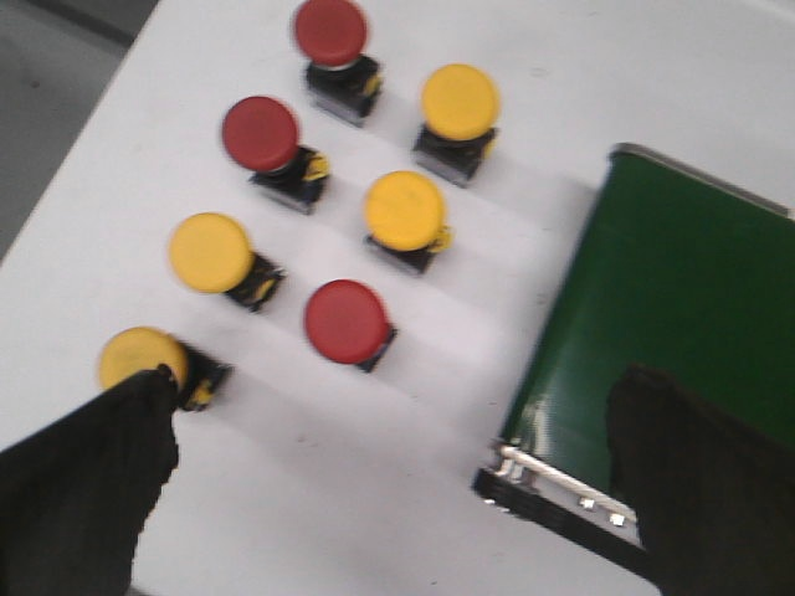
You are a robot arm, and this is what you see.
Prompt: Does the yellow button at (460, 93) appear on the right-hand side relative to the gripper? Reply YES or NO.
Response: YES

Prompt: Estimate the sideways and vertical offset of the red button at (261, 129) from the gripper's line of sight. (in cm) Use a full sentence.
Response: The sideways and vertical offset from the gripper's axis to the red button at (261, 129) is 6.1 cm left and 3.4 cm up.

Prompt: How far up or down in the gripper frame must the TCP shift to be aligned with the yellow button at (460, 93) in cm? Use a full sentence.
Response: In gripper coordinates, the vertical delta from the gripper's pointing axis to the yellow button at (460, 93) is 4.9 cm up.

Prompt: 50 cm forward along the gripper axis — would that still leave it short of the yellow button at (460, 93)? Reply YES or NO.
Response: NO

Prompt: How much reach is still needed along the approach axis to get level with the red button at (261, 129) in cm? Use a full sentence.
Response: Projected onto the approach axis, the distance from the fingertips to the red button at (261, 129) comes to 19.6 cm.

